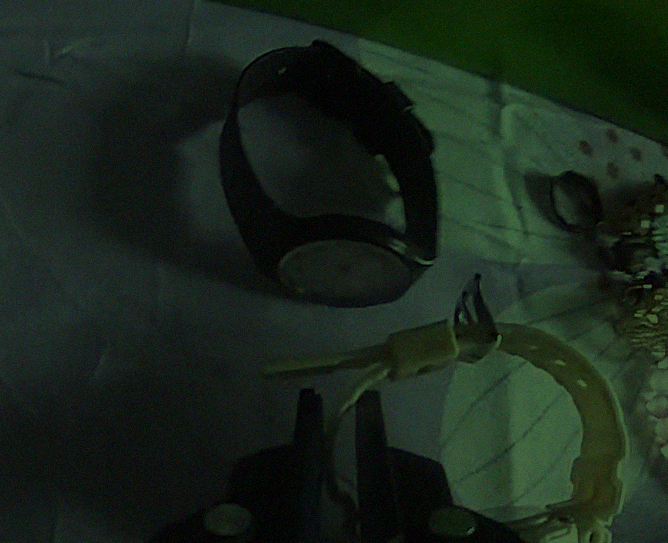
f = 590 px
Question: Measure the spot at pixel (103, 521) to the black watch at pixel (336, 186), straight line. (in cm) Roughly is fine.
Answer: 10

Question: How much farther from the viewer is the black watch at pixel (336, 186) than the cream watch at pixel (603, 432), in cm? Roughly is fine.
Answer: 4

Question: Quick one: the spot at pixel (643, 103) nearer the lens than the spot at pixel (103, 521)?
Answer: No.

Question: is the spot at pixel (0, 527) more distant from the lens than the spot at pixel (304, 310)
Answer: No.

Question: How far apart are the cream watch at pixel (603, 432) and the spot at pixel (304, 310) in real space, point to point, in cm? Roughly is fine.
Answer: 8

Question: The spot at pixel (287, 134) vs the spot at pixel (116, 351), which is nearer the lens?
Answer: spot at pixel (116, 351)

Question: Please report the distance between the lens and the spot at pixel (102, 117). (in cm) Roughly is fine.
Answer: 15

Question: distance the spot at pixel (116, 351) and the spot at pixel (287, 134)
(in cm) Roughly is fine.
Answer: 8

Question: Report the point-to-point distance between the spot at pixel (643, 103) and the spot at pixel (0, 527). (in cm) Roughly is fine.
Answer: 24

